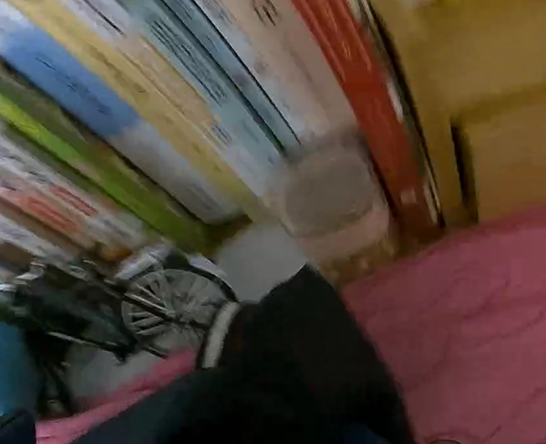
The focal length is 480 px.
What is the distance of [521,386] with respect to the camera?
21.1 cm

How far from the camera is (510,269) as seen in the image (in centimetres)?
23.8

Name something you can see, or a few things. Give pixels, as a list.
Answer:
- navy sleeve [284, 373]

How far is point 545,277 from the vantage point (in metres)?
0.228

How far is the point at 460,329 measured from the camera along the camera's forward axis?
237mm

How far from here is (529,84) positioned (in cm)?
20.0

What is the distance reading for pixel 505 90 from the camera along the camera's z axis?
0.667ft

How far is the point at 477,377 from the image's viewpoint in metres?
0.223
